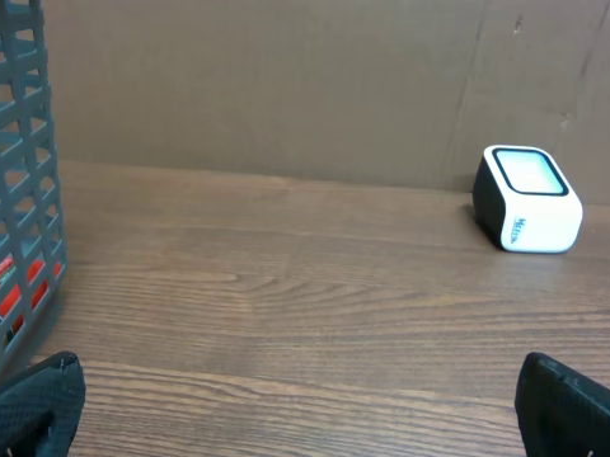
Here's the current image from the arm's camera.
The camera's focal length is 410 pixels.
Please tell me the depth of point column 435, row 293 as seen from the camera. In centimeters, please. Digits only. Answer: 40.7
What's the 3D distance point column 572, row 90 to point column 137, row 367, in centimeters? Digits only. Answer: 61.7
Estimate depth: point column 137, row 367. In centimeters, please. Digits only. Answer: 30.0
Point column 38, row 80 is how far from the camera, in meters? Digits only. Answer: 0.263
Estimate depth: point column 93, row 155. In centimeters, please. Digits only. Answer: 65.1
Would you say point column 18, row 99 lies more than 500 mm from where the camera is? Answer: no
